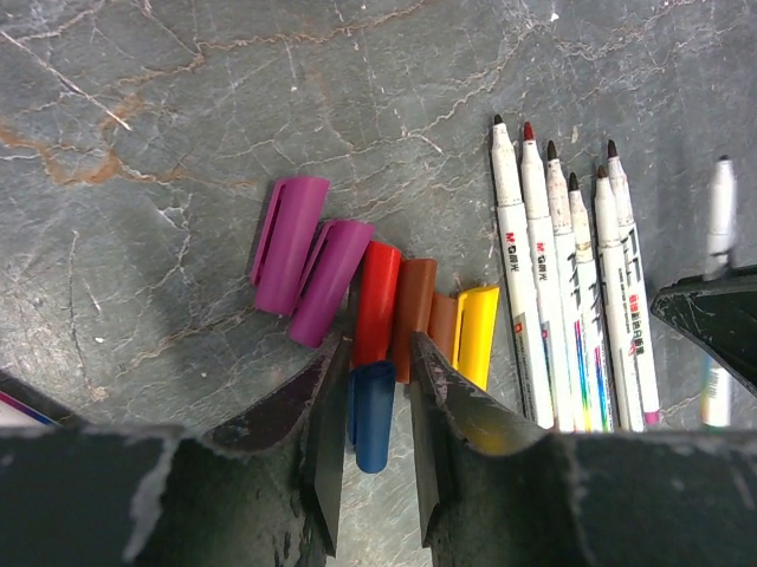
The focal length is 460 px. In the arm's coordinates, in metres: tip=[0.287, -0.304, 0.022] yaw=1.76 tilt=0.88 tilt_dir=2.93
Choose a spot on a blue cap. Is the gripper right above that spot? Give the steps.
Blue cap: at (373, 416)
Where the gripper would land: (378, 342)
Error right in the picture ≈ -0.003 m
Error up in the picture ≈ -0.024 m
Picture right, in the arm's axes = (cos(yaw), sin(yaw)) = (cos(1.76), sin(1.76)) = (-0.188, 0.982)
Picture up, in the arm's axes = (-sin(yaw), cos(yaw)) = (-0.982, -0.188)
Move = error right * picture right + error up * picture up = -0.003 * (-0.188, 0.982) + (-0.024) * (-0.982, -0.188) = (0.024, 0.002) m
New position = tip + move = (0.287, -0.304) + (0.024, 0.002) = (0.311, -0.302) m
Length of the move = sqrt(0.024^2 + 0.002^2) = 0.024 m
Lined up (within 0.02 m)? 0.024 >= 0.02, so no
